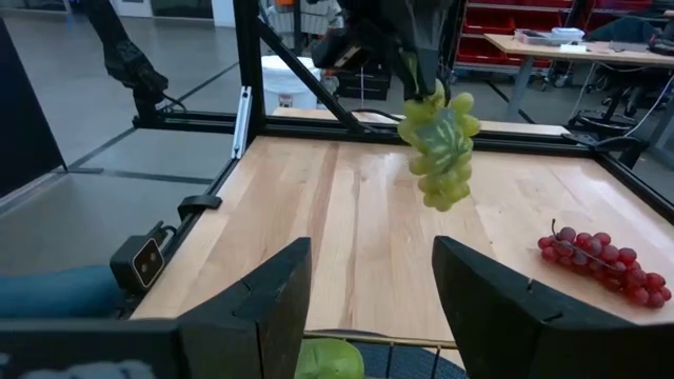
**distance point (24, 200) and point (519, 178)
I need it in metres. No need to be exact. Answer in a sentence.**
Point (24, 200) and point (519, 178) are 2.4 meters apart.

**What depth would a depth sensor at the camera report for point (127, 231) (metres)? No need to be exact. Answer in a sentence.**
The camera sees point (127, 231) at a depth of 1.7 meters.

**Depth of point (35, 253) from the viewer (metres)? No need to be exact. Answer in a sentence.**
From where the picture was taken, point (35, 253) is about 1.5 meters away.

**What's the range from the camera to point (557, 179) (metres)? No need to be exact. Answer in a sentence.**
The estimated depth of point (557, 179) from the camera is 0.6 meters.

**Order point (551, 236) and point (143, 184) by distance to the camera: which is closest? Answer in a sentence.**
Between point (551, 236) and point (143, 184), the one that comes first in depth is point (551, 236).

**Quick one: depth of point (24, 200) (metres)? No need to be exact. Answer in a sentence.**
Measured from the camera, point (24, 200) is 1.9 meters away.

